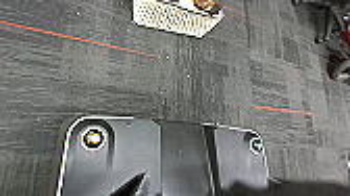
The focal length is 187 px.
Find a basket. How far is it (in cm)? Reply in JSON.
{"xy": [174, 17], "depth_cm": 83.6}
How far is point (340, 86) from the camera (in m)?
1.77
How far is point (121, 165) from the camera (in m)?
0.44
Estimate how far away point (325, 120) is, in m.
1.52
